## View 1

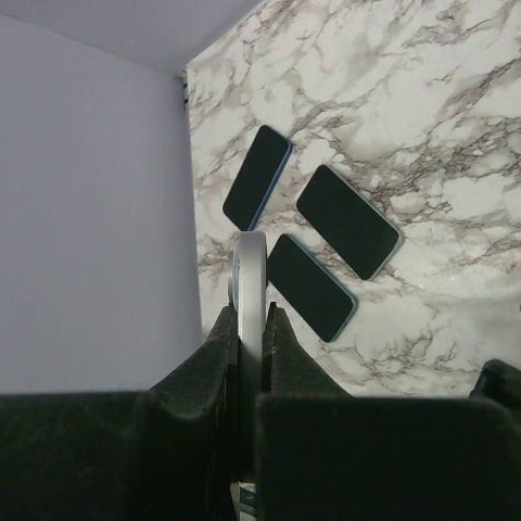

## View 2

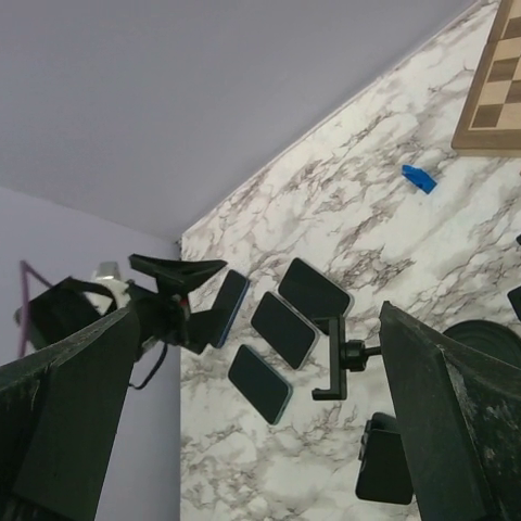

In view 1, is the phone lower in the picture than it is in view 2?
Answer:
No.
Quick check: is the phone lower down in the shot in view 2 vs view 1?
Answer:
Yes.
